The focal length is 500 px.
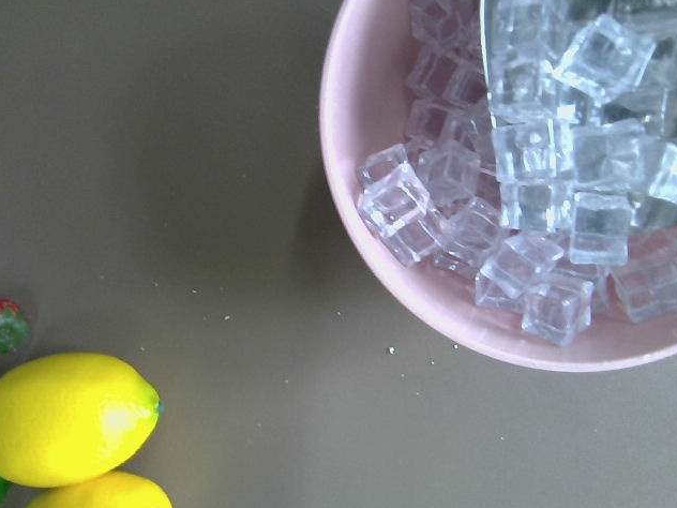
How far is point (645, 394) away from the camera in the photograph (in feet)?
0.958

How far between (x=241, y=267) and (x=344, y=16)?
0.158m

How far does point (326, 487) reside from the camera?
30.2 cm

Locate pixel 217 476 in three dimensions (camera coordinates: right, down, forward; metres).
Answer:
(-0.074, 0.136, 0.304)

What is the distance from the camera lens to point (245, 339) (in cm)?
29.6

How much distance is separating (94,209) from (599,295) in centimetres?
27.4

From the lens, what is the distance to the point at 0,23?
0.939ft

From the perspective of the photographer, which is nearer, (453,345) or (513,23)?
(513,23)

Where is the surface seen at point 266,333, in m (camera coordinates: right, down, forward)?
(-0.043, 0.048, 0.296)

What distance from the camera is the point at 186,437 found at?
302 millimetres

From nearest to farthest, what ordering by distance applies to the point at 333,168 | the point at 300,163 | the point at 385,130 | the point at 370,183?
the point at 333,168 → the point at 370,183 → the point at 385,130 → the point at 300,163

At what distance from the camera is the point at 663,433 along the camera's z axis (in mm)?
293

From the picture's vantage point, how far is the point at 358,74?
0.215m

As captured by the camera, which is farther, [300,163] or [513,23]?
[300,163]

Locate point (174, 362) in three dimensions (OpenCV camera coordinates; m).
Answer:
(-0.099, 0.065, 0.299)

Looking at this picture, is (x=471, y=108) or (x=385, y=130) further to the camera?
(x=385, y=130)

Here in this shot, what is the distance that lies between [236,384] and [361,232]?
14.9 centimetres

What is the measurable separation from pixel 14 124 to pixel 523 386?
0.338 metres

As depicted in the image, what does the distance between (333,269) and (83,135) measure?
166 millimetres

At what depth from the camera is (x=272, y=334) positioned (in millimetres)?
296

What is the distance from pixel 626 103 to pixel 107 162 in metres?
0.267

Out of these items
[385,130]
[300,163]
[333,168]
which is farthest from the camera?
[300,163]

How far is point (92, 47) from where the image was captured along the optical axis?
286 mm
